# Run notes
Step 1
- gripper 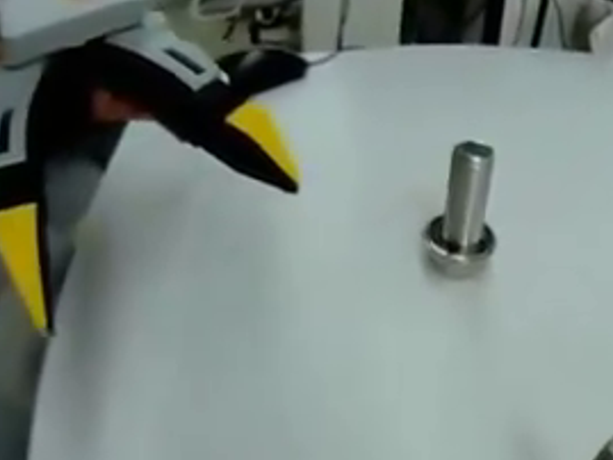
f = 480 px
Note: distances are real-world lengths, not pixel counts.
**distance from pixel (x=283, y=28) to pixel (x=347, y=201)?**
Going straight from pixel (x=283, y=28) to pixel (x=347, y=201) covers 271.0 cm.

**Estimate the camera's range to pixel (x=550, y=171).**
The scene depth at pixel (x=550, y=171) is 31.0 cm.

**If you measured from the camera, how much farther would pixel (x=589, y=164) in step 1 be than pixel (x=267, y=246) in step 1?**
How much farther pixel (x=589, y=164) in step 1 is than pixel (x=267, y=246) in step 1 from the camera: 4.5 cm.

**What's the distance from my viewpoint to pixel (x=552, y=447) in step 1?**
Pixel (x=552, y=447) in step 1 has a depth from the camera of 15.6 cm.

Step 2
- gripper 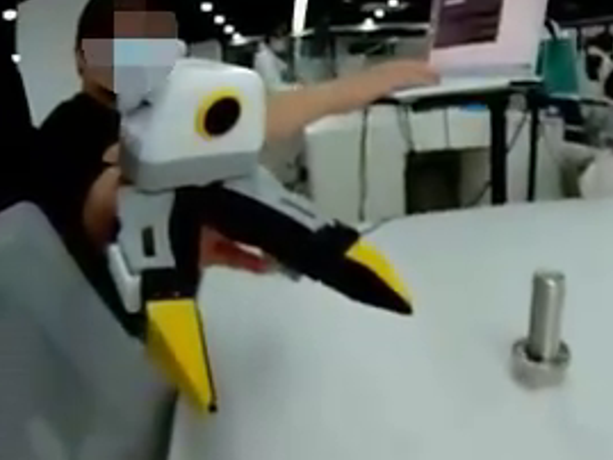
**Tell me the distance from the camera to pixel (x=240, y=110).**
The camera is separated from pixel (x=240, y=110) by 25.5 cm.

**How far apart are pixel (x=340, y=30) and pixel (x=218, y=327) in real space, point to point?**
The distance separating pixel (x=340, y=30) and pixel (x=218, y=327) is roughly 523.7 cm.

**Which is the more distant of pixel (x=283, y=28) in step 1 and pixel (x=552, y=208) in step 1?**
Looking at pixel (x=283, y=28) in step 1 and pixel (x=552, y=208) in step 1, the one further back is pixel (x=283, y=28) in step 1.

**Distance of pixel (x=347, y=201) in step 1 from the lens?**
The camera sees pixel (x=347, y=201) in step 1 at a depth of 29.7 cm.

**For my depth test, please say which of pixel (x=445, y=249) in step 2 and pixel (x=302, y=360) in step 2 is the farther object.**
From the camera's viewpoint, the farther of pixel (x=445, y=249) in step 2 and pixel (x=302, y=360) in step 2 is pixel (x=445, y=249) in step 2.

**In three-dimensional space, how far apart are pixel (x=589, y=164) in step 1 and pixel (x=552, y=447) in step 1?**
The segment joining pixel (x=589, y=164) in step 1 and pixel (x=552, y=447) in step 1 has a length of 24.1 cm.

